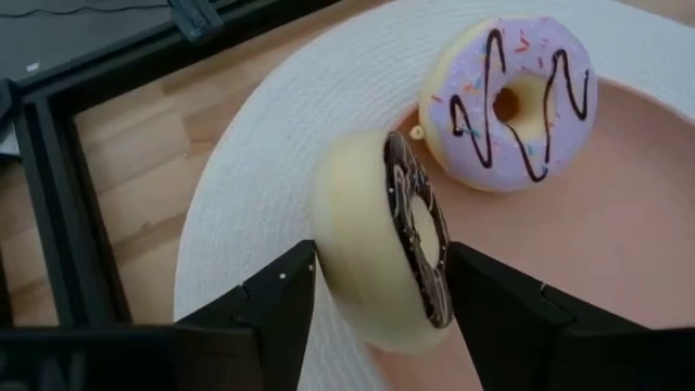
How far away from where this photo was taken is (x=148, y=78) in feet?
0.753

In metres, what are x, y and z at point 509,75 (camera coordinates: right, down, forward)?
(0.072, -0.056, 0.158)

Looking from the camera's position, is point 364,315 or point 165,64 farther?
point 165,64

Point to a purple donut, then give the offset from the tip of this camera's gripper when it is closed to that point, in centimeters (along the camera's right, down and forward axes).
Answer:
[510, 99], offset (6.5, -6.6, 5.5)

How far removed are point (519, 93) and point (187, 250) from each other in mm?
185

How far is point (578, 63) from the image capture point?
159mm

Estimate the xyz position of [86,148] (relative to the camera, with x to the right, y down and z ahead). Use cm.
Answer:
(-16.4, -3.2, 21.6)

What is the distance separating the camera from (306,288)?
9.3 cm

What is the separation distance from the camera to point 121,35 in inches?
9.09

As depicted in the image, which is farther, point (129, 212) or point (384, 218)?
point (129, 212)

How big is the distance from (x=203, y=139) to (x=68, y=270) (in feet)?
0.320

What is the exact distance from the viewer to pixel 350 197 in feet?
0.319

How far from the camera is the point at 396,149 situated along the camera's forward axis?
0.108 m

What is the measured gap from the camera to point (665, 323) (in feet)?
0.525

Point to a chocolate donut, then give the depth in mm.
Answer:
(402, 250), 93 mm

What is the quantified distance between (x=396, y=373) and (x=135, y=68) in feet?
0.767

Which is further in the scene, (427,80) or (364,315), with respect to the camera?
(427,80)

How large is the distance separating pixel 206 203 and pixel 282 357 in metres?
0.144

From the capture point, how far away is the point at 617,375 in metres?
0.046
